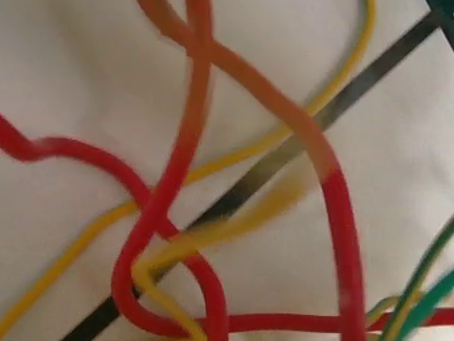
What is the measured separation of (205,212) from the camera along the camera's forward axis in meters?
0.089

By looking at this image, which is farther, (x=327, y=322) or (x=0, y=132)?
(x=327, y=322)

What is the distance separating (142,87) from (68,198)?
21 mm

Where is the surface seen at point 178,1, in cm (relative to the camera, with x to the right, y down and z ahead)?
(-0.8, -2.6, 8.2)

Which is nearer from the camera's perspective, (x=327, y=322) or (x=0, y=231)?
(x=0, y=231)

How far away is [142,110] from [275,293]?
4.1 cm

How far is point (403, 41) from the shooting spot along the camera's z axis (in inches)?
3.73

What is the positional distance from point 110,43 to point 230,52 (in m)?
0.019

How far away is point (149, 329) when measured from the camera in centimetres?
8.9

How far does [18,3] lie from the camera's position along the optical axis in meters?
0.075

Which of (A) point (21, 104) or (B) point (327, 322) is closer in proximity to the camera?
(A) point (21, 104)

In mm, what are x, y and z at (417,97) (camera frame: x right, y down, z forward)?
(37, -14, 98)

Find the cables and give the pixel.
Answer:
(341, 246)

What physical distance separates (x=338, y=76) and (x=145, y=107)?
3.5 cm

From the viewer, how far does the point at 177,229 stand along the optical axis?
0.088 meters

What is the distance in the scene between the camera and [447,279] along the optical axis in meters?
0.107

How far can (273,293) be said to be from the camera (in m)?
0.096

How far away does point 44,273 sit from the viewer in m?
0.083
